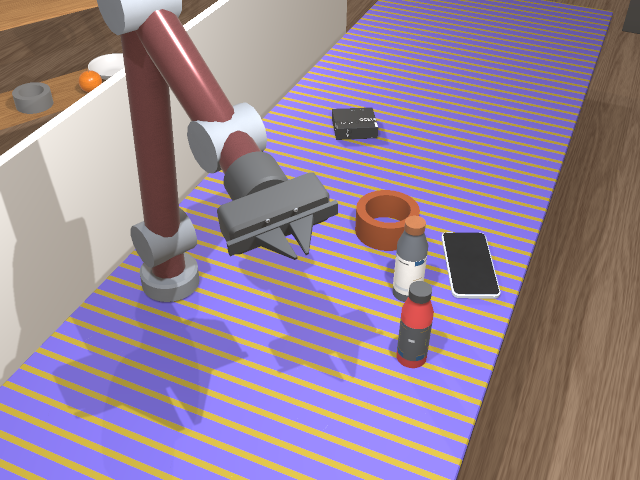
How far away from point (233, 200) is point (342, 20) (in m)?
1.624

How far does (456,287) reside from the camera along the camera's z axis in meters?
1.160

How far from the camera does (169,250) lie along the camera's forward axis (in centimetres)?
108.3

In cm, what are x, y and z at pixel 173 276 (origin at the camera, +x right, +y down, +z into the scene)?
(-22.2, 5.5, 112.9)

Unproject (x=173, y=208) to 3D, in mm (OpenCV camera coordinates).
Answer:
(-206, -44, 1051)

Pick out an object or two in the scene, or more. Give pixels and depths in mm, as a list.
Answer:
- bottle (410, 257): 1087 mm
- box (354, 123): 1498 mm

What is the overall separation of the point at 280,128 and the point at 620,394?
1.089 meters

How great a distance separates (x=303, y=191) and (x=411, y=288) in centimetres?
23.3

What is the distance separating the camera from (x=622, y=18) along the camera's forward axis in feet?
11.972

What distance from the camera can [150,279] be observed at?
3.694 ft

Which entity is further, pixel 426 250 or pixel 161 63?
pixel 426 250

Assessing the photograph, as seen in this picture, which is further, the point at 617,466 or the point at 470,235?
the point at 617,466

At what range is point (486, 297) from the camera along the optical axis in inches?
45.30

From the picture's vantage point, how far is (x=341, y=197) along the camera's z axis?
1.351 meters

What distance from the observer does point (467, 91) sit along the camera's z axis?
1.662 meters

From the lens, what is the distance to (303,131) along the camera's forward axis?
1.523 m

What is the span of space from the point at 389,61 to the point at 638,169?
4.292ft

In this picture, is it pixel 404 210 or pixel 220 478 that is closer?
pixel 220 478
